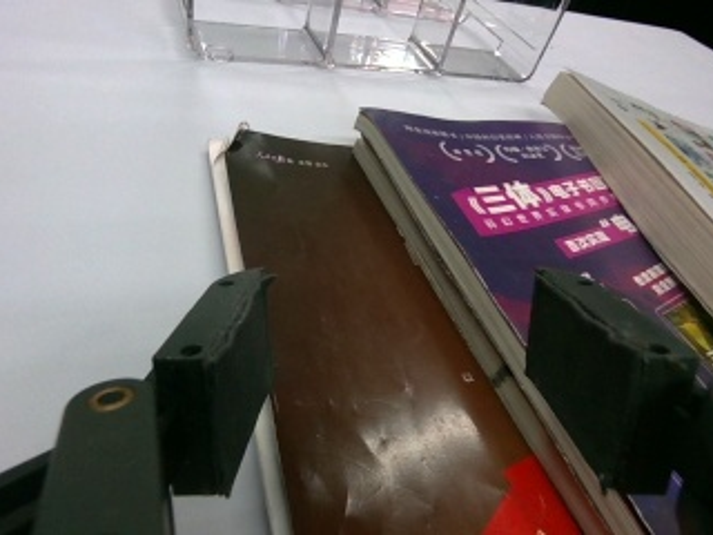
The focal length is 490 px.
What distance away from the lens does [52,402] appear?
4.93 inches

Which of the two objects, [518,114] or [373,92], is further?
[518,114]

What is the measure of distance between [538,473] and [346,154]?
154 millimetres

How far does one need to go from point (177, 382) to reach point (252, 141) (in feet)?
0.537

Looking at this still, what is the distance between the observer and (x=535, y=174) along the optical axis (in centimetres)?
22.5

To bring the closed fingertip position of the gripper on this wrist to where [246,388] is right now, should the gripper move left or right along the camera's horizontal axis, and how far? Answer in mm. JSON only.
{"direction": "left", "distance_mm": 29}

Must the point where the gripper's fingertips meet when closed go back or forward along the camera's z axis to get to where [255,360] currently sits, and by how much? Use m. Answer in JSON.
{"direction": "back", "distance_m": 0.027}

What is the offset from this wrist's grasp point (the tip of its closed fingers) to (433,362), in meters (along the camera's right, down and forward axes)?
(0.015, 0.023, 0.044)

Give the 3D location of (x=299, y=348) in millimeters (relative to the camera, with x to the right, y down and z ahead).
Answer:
(-17, 25, 148)

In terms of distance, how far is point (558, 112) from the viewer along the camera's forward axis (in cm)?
28.1

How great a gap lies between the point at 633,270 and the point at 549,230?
0.037 metres

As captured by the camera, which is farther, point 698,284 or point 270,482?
point 698,284

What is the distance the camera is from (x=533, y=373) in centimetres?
10.2

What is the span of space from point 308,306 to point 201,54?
0.185 metres

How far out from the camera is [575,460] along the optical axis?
0.416 ft

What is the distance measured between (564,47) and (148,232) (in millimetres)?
435

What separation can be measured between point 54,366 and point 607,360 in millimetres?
135

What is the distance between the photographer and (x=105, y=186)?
7.21 inches

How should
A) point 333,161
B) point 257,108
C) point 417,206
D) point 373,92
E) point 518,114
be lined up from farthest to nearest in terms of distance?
1. point 518,114
2. point 373,92
3. point 257,108
4. point 333,161
5. point 417,206

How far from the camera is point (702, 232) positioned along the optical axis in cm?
18.8

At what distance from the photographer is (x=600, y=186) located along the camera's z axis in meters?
0.233

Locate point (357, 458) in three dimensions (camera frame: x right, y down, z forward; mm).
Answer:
(0, 51, 129)

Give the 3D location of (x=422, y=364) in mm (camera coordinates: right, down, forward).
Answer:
(21, 31, 156)

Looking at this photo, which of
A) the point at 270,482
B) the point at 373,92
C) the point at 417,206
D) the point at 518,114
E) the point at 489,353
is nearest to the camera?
the point at 270,482

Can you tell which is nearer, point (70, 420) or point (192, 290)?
point (70, 420)

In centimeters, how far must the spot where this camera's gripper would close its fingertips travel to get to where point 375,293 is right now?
5.9

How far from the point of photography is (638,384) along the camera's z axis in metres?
0.069
